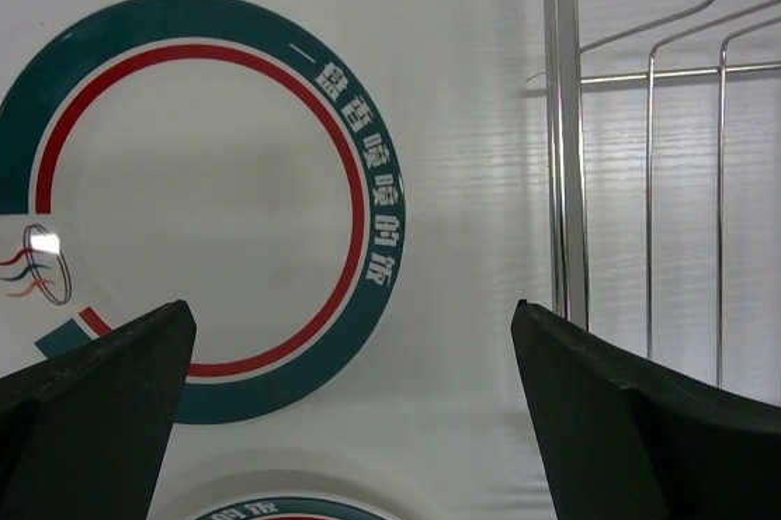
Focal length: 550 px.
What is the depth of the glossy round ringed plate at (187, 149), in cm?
25.1
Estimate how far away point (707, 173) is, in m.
0.254
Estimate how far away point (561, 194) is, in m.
0.259
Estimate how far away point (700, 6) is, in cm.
24.5
